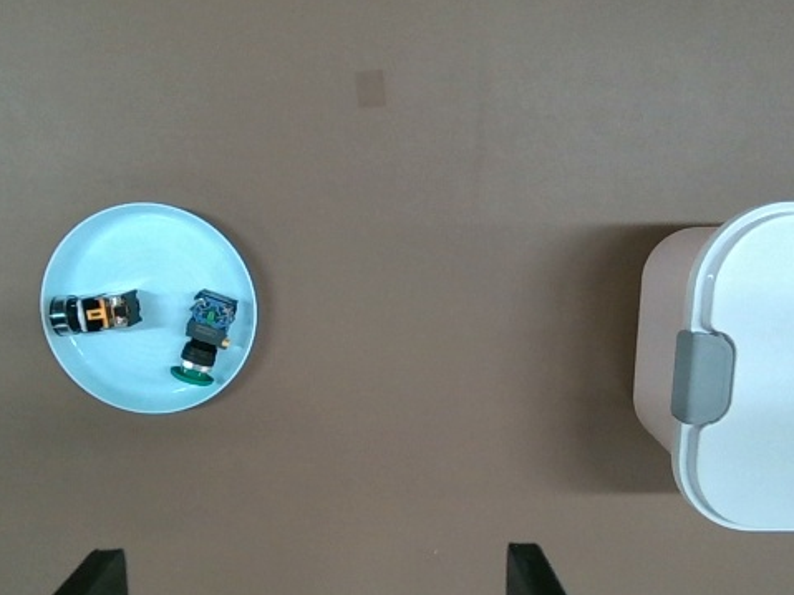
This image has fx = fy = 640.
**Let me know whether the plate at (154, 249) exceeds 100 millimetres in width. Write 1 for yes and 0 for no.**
1

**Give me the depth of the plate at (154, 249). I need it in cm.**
56.1 centimetres

